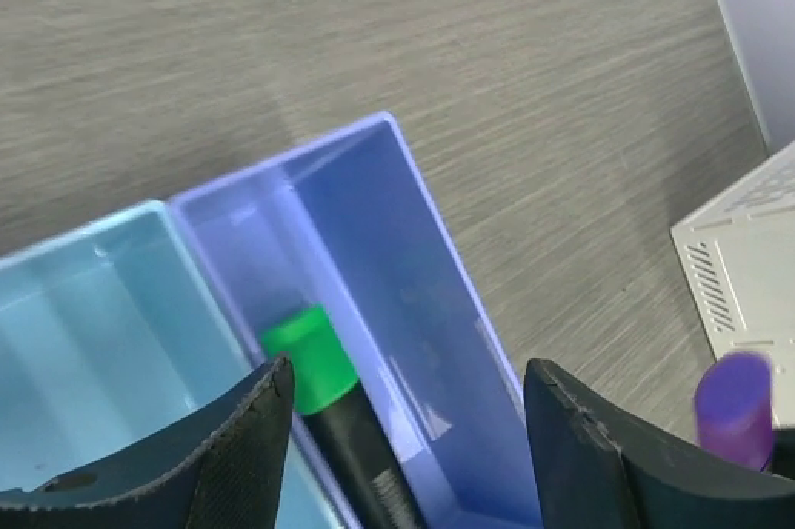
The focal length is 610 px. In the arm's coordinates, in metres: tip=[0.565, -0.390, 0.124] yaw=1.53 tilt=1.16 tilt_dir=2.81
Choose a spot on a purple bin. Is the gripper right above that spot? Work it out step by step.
Purple bin: pixel (332, 226)
Going straight down, the gripper lands at: (277, 382)
Error right in the picture ≈ 0.013 m
Error up in the picture ≈ 0.058 m
Picture right, in the arm's axes = (cos(yaw), sin(yaw)) = (cos(1.53), sin(1.53)) = (0.041, 0.999)
Picture up, in the arm's axes = (-sin(yaw), cos(yaw)) = (-0.999, 0.041)
Move = error right * picture right + error up * picture up = 0.013 * (0.041, 0.999) + 0.058 * (-0.999, 0.041) = (-0.057, 0.015) m
Goal = tip + move = (0.565, -0.390) + (-0.057, 0.015) = (0.508, -0.375) m
Distance to move = sqrt((-0.057)^2 + 0.015^2) = 0.059 m
Lined up (within 0.02 m)? 0.059 >= 0.02, so no
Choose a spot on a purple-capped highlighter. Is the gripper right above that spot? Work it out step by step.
Purple-capped highlighter: pixel (732, 397)
Going straight down, the gripper lands at: (277, 382)
Error right in the picture ≈ 0.065 m
Error up in the picture ≈ -0.008 m
Picture right, in the arm's axes = (cos(yaw), sin(yaw)) = (cos(1.53), sin(1.53)) = (0.041, 0.999)
Picture up, in the arm's axes = (-sin(yaw), cos(yaw)) = (-0.999, 0.041)
Move = error right * picture right + error up * picture up = 0.065 * (0.041, 0.999) + (-0.008) * (-0.999, 0.041) = (0.011, 0.065) m
Goal = tip + move = (0.565, -0.390) + (0.011, 0.065) = (0.576, -0.325) m
Distance to move = sqrt(0.011^2 + 0.065^2) = 0.066 m
Lined up (within 0.02 m)? 0.066 >= 0.02, so no
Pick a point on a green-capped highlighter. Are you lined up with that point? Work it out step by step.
Green-capped highlighter: pixel (337, 411)
Going straight down, the gripper lands at: (277, 382)
Error right in the picture ≈ 0.015 m
Error up in the picture ≈ -0.011 m
Picture right, in the arm's axes = (cos(yaw), sin(yaw)) = (cos(1.53), sin(1.53)) = (0.041, 0.999)
Picture up, in the arm's axes = (-sin(yaw), cos(yaw)) = (-0.999, 0.041)
Move = error right * picture right + error up * picture up = 0.015 * (0.041, 0.999) + (-0.011) * (-0.999, 0.041) = (0.012, 0.015) m
Goal = tip + move = (0.565, -0.390) + (0.012, 0.015) = (0.577, -0.375) m
Distance to move = sqrt(0.012^2 + 0.015^2) = 0.019 m
Lined up (within 0.02 m)? 0.019 < 0.02, so yes
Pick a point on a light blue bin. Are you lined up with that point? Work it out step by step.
Light blue bin: pixel (86, 339)
Going straight down, the gripper lands at: (277, 382)
Error right in the picture ≈ -0.066 m
Error up in the picture ≈ 0.011 m
Picture right, in the arm's axes = (cos(yaw), sin(yaw)) = (cos(1.53), sin(1.53)) = (0.041, 0.999)
Picture up, in the arm's axes = (-sin(yaw), cos(yaw)) = (-0.999, 0.041)
Move = error right * picture right + error up * picture up = -0.066 * (0.041, 0.999) + 0.011 * (-0.999, 0.041) = (-0.014, -0.065) m
Goal = tip + move = (0.565, -0.390) + (-0.014, -0.065) = (0.551, -0.455) m
Distance to move = sqrt((-0.014)^2 + (-0.065)^2) = 0.066 m
Lined up (within 0.02 m)? 0.066 >= 0.02, so no
